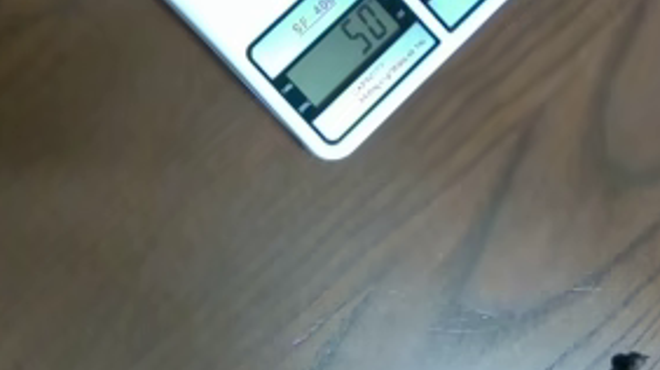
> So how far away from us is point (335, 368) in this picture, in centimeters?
Close to 33.2cm.
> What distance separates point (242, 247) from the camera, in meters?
Point (242, 247) sits about 0.330m away.
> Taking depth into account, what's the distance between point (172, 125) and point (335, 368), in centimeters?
Close to 12.7cm.
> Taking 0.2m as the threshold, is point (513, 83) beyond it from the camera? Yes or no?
Yes.
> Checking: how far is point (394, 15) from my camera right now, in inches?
It's 13.1in away.
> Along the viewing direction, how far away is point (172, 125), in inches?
It's about 13.0in away.
